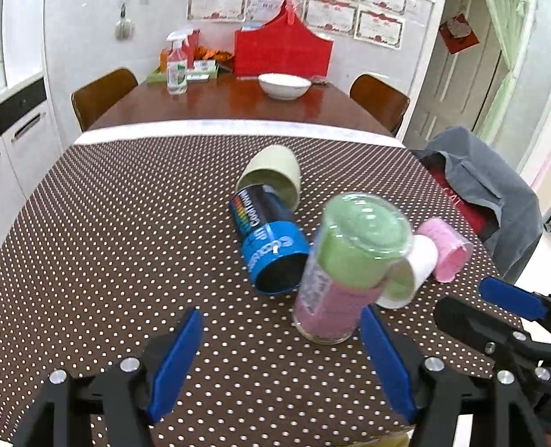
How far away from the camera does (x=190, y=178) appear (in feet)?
1.335

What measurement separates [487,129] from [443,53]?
0.788m

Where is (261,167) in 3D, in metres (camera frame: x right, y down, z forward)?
(-0.016, -0.065, 0.305)

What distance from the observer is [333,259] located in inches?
6.56

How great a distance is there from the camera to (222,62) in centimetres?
102.3

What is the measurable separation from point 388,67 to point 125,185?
144.5 cm

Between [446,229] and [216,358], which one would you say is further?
[446,229]

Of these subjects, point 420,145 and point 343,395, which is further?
point 420,145

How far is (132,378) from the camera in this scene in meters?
0.062

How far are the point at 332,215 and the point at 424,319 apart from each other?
7.85 inches

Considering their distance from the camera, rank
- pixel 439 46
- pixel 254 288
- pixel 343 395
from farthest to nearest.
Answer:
1. pixel 439 46
2. pixel 254 288
3. pixel 343 395

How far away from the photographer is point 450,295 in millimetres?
289

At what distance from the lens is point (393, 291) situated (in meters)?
0.265

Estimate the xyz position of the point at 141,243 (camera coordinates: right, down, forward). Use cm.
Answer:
(-16.4, 2.2, 30.0)

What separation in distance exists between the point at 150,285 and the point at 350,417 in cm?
23.6

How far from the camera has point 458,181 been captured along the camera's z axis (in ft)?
2.118

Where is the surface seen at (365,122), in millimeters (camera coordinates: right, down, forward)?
(258, -298, 711)

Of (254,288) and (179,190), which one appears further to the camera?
(179,190)

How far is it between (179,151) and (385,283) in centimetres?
42.3

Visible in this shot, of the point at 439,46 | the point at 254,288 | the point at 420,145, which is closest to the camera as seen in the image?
the point at 254,288

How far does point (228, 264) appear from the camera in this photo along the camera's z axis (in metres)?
0.293

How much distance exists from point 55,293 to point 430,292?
456 mm

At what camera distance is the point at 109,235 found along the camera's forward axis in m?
0.299
